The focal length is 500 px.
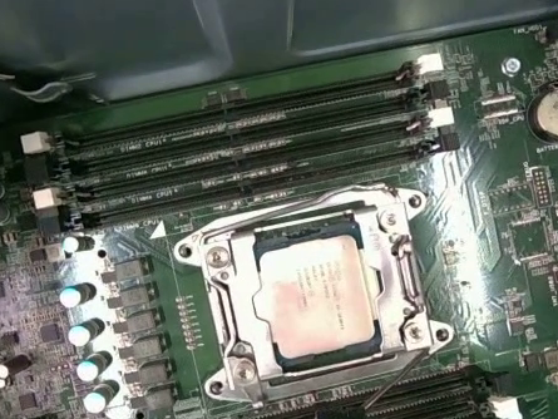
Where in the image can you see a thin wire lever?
(393,381)

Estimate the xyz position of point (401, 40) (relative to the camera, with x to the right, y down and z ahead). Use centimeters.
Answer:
(4.9, -6.7, 19.8)

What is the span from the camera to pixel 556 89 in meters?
0.20

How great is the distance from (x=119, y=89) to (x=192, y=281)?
0.260ft

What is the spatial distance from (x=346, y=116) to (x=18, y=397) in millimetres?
170

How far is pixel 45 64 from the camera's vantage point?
166 mm

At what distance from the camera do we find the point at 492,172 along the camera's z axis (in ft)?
0.66

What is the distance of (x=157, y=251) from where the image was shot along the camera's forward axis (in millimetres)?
199

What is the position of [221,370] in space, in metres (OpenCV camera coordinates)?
(-0.023, 0.064, 0.196)

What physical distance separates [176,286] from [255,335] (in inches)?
1.45

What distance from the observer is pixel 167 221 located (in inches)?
7.87

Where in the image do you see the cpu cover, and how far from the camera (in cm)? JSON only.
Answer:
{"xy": [398, 286], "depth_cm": 19.3}

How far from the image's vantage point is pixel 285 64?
200 millimetres

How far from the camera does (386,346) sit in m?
0.19

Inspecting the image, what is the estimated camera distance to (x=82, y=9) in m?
0.14

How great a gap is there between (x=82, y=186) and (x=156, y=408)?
0.294ft
